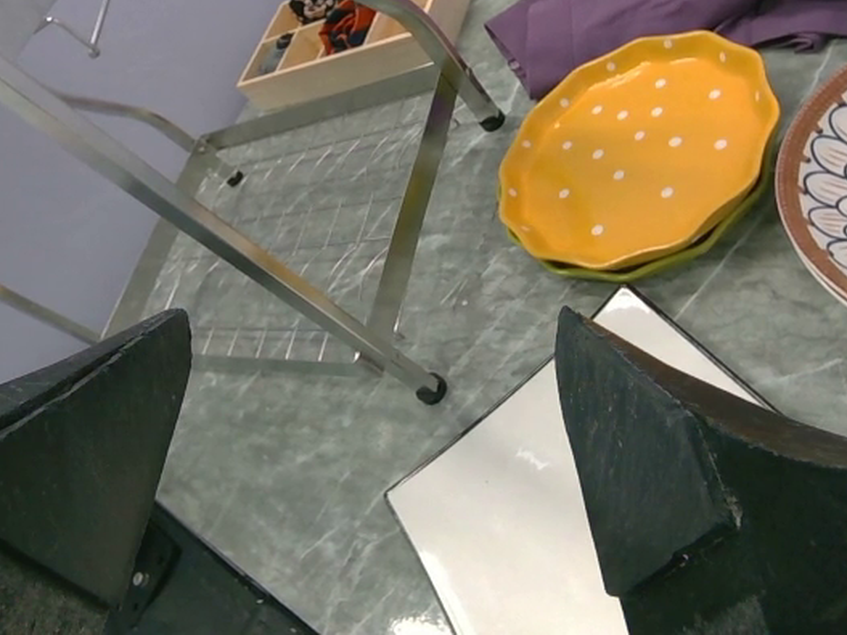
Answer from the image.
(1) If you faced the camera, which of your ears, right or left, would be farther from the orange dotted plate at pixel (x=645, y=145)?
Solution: right
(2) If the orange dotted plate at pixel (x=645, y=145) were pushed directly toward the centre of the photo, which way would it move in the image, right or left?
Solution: left
